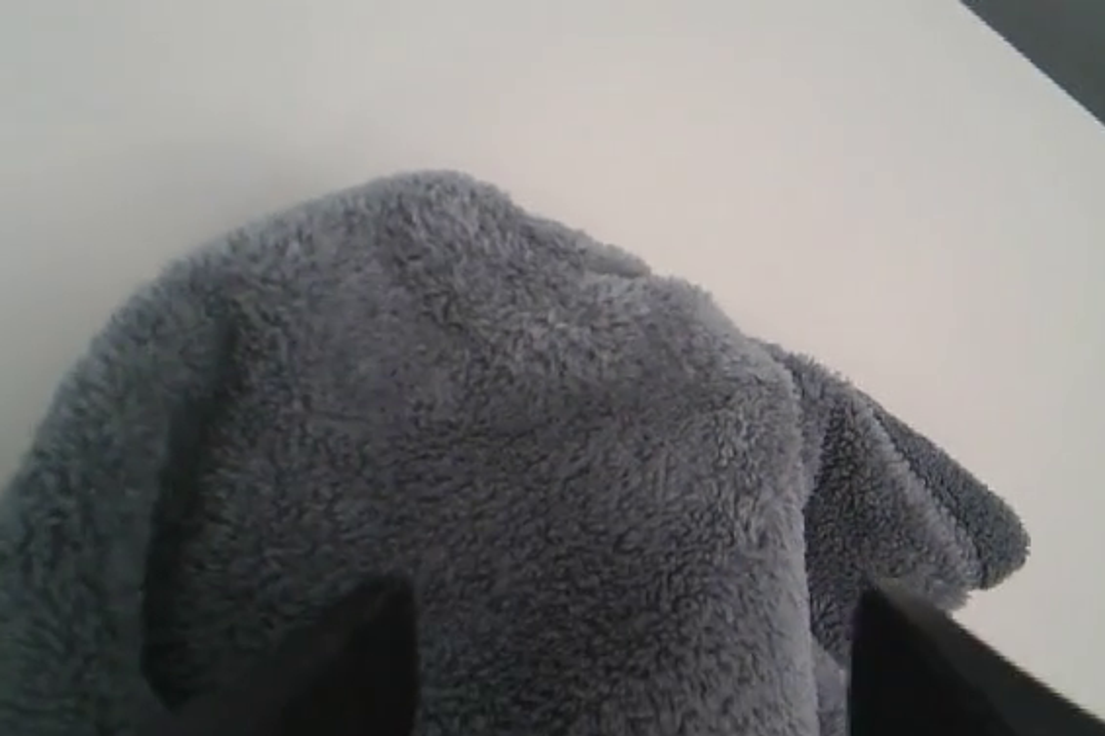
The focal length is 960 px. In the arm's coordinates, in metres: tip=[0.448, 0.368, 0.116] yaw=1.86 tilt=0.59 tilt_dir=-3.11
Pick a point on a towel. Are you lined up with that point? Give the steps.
Towel: pixel (635, 506)
Where the gripper would land: (594, 686)
Offset right in the image ≈ 0.006 m
Offset up in the image ≈ 0.028 m
Image right, in the arm's axes = (cos(yaw), sin(yaw)) = (cos(1.86), sin(1.86)) = (-0.285, 0.958)
Image up, in the arm's axes = (-sin(yaw), cos(yaw)) = (-0.958, -0.285)
Move = offset right × image right + offset up × image up = 0.006 × (-0.285, 0.958) + 0.028 × (-0.958, -0.285) = (-0.029, -0.002) m
New position = tip + move = (0.448, 0.368) + (-0.029, -0.002) = (0.419, 0.366) m
Distance to move = √((-0.029)² + (-0.002)²) = 0.029 m
Lined up (within 0.02 m)? 0.029 ≥ 0.02, so no
